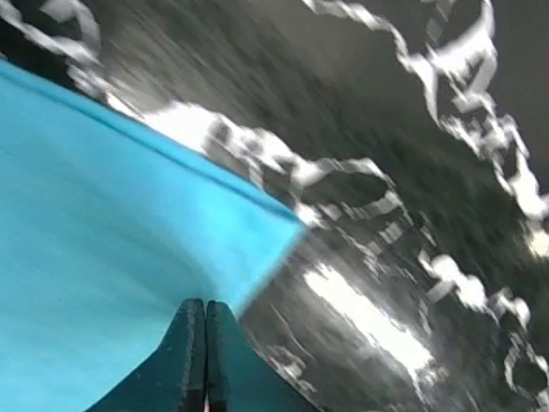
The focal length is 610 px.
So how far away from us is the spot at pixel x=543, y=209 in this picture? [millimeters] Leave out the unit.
195
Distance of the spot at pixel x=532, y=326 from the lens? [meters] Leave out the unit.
0.22
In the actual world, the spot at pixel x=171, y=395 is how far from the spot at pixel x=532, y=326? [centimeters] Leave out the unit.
17
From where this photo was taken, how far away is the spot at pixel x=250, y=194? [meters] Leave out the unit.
0.15
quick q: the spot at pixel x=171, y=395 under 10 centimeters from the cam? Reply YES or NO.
YES
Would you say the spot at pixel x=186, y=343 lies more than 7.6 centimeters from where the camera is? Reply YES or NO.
YES
